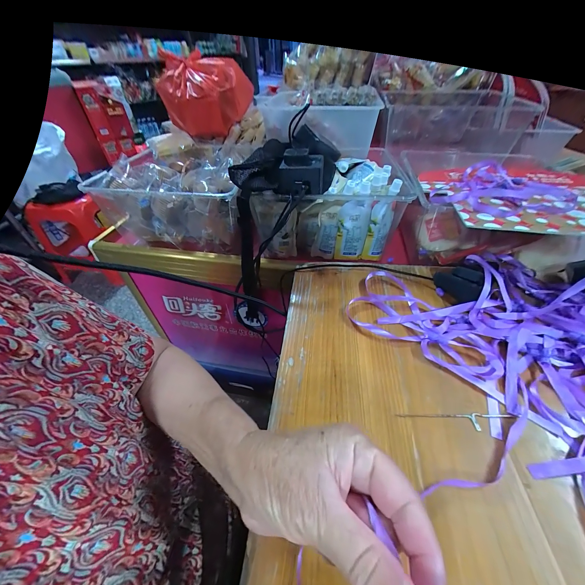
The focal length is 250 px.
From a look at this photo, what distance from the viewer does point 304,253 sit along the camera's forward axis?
1.906ft

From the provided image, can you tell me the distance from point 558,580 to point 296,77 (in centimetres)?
115.1

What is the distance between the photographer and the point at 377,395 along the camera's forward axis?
10.76 inches

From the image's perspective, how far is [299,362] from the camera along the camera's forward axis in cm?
31.1

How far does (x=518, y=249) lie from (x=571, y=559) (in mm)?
400

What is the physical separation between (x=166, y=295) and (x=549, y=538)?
71.1 centimetres

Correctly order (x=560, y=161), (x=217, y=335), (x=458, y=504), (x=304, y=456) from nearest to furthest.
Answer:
1. (x=304, y=456)
2. (x=458, y=504)
3. (x=217, y=335)
4. (x=560, y=161)

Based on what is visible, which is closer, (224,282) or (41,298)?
(41,298)

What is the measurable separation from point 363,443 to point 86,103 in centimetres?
248.0

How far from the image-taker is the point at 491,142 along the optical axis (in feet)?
2.75

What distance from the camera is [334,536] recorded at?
12.2cm

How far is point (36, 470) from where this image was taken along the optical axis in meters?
0.15

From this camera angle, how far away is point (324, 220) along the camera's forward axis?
46.9 centimetres

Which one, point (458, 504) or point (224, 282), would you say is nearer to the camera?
point (458, 504)

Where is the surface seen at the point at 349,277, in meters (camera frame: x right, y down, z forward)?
(0.095, -0.025, 0.420)

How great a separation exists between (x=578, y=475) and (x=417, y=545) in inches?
8.10

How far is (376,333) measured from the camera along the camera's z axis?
32.7cm

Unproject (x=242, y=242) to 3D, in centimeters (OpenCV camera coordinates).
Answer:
(-10.2, -10.2, 51.4)

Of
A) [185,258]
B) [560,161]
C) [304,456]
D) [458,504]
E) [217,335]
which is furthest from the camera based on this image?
[560,161]

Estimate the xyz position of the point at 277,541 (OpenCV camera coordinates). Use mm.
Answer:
(-12, 191, 193)

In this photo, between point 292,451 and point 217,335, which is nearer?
point 292,451

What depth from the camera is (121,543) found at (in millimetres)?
195

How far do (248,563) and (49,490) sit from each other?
14.7 cm
